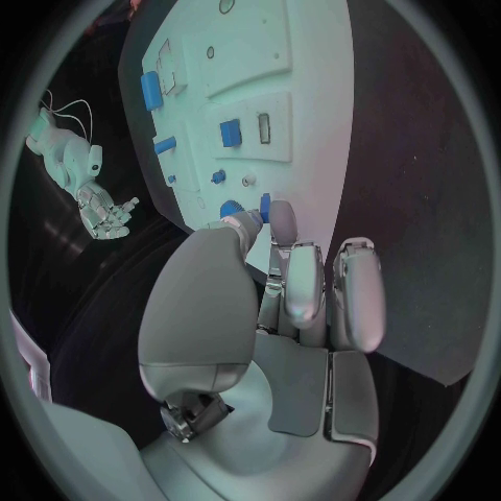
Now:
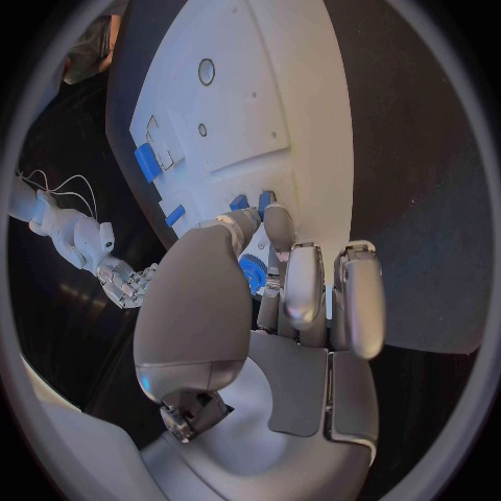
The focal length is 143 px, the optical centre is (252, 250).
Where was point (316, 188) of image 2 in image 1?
[314, 115]
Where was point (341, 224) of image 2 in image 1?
[338, 163]
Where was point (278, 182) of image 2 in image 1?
[273, 102]
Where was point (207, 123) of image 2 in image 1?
[216, 46]
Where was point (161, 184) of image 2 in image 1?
[159, 116]
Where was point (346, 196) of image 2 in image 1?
[345, 129]
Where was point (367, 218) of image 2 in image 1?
[367, 161]
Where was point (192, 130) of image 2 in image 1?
[201, 54]
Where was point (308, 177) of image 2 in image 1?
[306, 103]
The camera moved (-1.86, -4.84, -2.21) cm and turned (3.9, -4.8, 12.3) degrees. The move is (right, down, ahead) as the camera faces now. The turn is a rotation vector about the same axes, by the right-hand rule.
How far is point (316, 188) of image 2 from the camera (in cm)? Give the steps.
Match in image 1: (314, 115)
Lens distortion: too large to triangulate
Depth ≈ 11.6 cm
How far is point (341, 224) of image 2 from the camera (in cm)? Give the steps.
Match in image 1: (338, 163)
Lens distortion: too large to triangulate
Depth ≈ 12.1 cm
